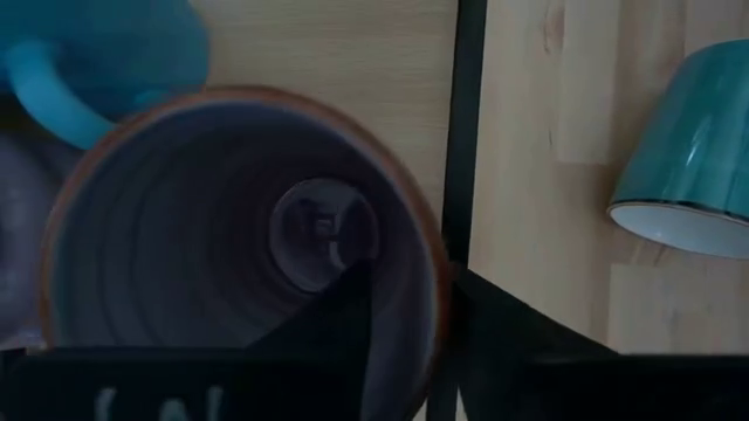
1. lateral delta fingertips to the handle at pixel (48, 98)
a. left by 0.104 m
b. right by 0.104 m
a
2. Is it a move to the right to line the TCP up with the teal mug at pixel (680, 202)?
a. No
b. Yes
b
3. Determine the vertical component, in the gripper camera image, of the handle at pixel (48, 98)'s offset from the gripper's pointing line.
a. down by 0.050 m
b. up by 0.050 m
b
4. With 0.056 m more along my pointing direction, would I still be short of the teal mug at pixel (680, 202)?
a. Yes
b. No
a
